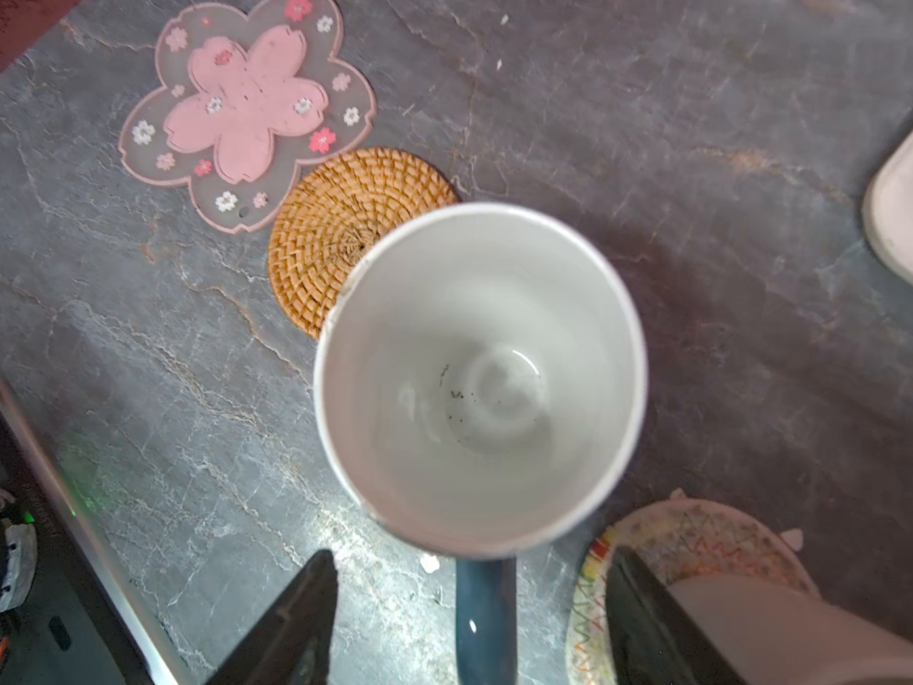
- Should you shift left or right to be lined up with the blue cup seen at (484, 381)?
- right
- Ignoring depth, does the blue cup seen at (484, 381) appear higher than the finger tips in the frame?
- yes
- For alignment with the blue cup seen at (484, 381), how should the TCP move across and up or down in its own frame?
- right 11 millimetres / down 30 millimetres
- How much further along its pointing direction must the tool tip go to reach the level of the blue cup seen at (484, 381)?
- 116 millimetres
